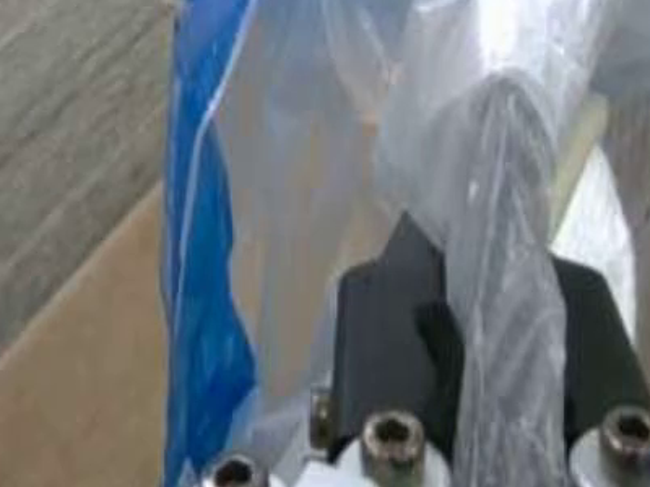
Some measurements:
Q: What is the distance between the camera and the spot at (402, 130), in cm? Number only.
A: 13.4
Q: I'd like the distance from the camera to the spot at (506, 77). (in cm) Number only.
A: 11.5
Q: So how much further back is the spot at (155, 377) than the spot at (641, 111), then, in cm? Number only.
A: 38.9
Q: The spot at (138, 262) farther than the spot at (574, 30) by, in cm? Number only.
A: 47.3
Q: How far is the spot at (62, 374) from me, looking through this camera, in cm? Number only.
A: 54.2
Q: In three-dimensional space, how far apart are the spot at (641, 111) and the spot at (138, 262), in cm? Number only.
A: 47.5
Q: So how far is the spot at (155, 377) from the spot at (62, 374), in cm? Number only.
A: 6.0
